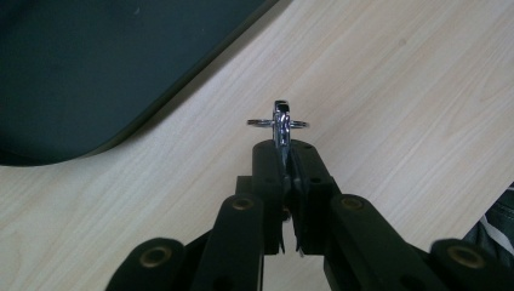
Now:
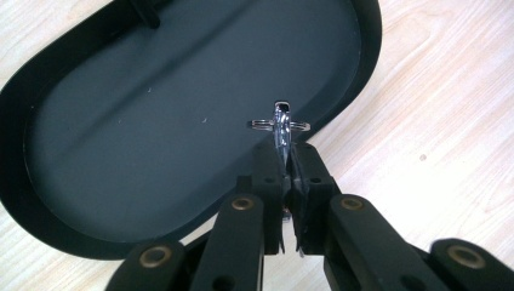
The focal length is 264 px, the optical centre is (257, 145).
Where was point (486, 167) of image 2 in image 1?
[478, 51]
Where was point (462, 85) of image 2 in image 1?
out of view
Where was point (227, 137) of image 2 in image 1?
[166, 31]
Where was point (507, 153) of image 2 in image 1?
[502, 32]
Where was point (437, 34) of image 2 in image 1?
out of view
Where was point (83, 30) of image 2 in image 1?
out of view
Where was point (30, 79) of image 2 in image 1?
out of view
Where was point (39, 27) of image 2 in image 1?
out of view
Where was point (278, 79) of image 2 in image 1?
out of view
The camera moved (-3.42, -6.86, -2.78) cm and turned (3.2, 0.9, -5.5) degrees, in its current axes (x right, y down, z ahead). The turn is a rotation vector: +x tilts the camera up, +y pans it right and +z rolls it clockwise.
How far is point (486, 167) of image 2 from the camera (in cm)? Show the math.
Match in image 1: (478, 51)
Lens distortion: small
With the camera's turn undone = (478, 51) rotated by (-3.2, -0.9, 5.5) degrees = (475, 89)
Disparity in y = 89 - 167 = -78 px
Pixels from centre = 89 - 145 = -56 px
Depth = (focal length * move down - pixels from centre * move ahead) / disparity = (264 * (-6.86) - (-56) * (-2.78)) / (-78) = (-1811.04 - 155.68) / (-78) = -1966.72 / (-78) = 25.2 cm
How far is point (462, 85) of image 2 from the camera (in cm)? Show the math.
Match in image 1: out of view, so can't triangulate
Estimated depth ≈ 24.4 cm
